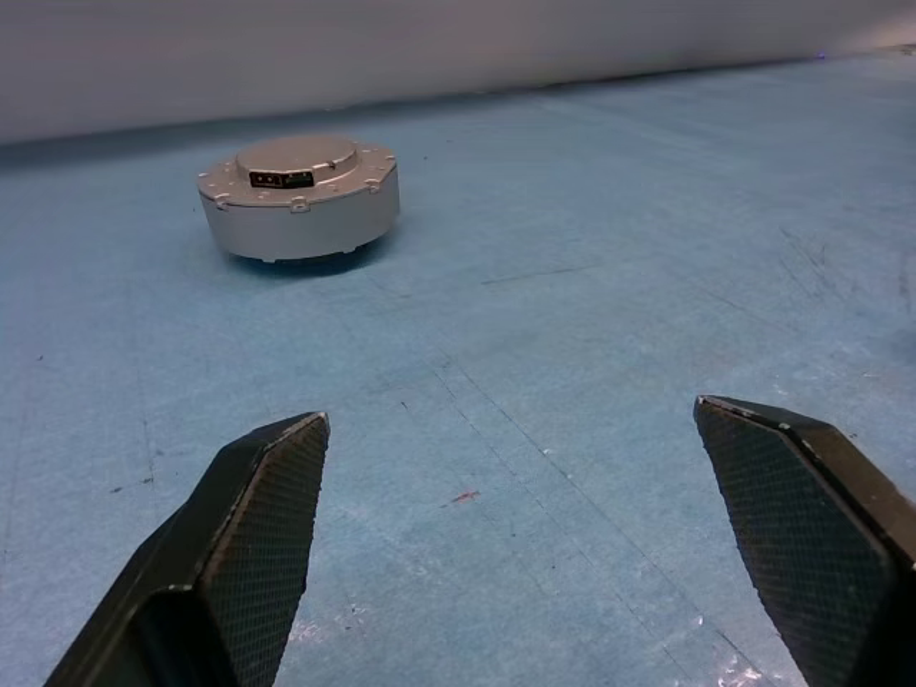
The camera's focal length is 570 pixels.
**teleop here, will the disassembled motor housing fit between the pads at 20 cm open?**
yes

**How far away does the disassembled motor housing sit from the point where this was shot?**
24.4 cm

